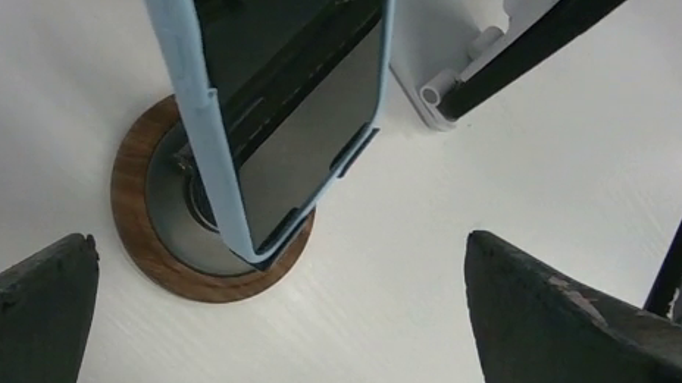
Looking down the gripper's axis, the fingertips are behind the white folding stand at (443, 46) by 0.195 m.
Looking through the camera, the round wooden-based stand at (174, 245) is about 0.257 m away.
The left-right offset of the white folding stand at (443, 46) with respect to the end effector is 0.090 m to the right.
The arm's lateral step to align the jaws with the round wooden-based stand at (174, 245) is 0.043 m to the left.
